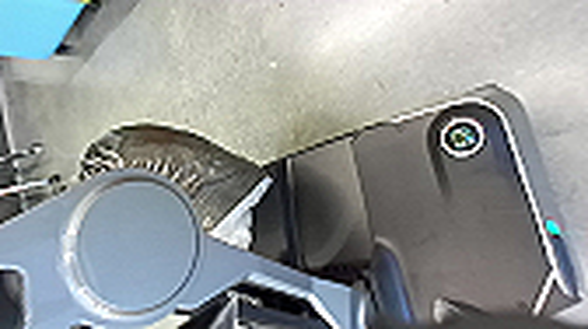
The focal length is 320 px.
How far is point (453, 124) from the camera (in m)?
0.443
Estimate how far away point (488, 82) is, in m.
0.653
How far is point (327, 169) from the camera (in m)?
0.641
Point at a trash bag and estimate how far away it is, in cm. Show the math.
Location: (176, 166)
Edge pixels: (98, 142), (242, 196)
Span in pixels = √((242 - 98)² + (196 - 142)²) = 154 px
Real span ≈ 23.5 cm
Distance from the camera = focal length · real span / span in pixels = 320 · 23.5 / 154 = 48.8 cm
